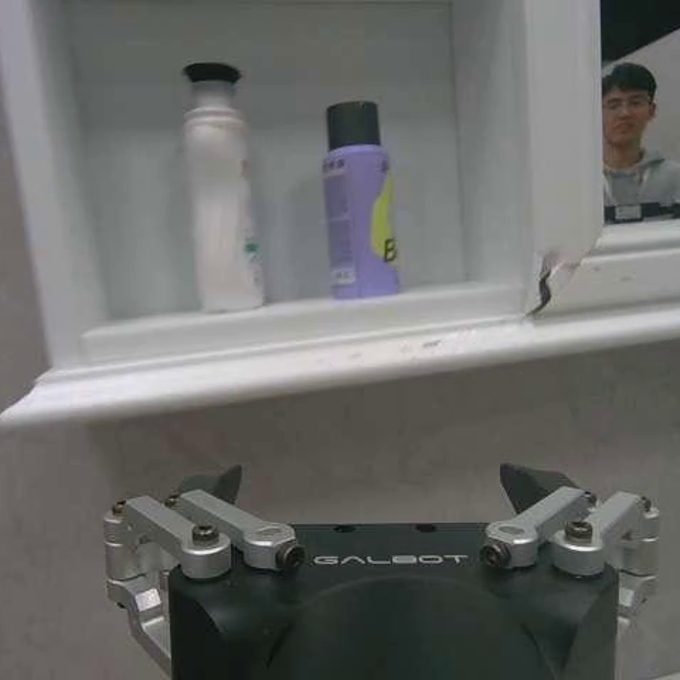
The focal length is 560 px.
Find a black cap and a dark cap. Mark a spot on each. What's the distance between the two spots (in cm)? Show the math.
Black cap: at (213, 72), depth ~ 31.6 cm
Dark cap: at (353, 125), depth ~ 33.6 cm
Gap in the image plane ~ 8.4 cm
Depth gap = 33.6 - 31.6 = 2.0 cm
Distance = sqrt(gap in the image plane**2 + depth gap**2) = sqrt(8.4**2 + 2.0**2) = 8.6 cm
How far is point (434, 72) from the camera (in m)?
0.397
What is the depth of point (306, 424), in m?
0.414
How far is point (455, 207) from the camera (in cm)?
41.6
